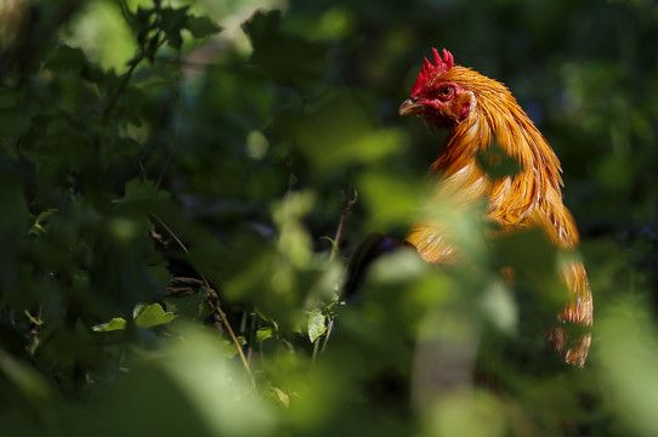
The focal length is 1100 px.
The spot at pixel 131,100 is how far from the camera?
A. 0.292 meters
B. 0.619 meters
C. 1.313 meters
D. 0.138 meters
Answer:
C
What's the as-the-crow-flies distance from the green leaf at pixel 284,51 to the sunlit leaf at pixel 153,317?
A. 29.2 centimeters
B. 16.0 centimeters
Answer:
A
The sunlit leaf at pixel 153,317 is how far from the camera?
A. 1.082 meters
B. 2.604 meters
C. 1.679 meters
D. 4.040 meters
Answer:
A
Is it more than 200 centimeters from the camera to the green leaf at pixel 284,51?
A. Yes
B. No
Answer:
B
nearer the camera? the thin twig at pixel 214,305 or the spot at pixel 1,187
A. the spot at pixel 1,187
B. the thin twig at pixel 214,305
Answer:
A
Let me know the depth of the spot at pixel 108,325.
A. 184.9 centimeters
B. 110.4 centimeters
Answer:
B
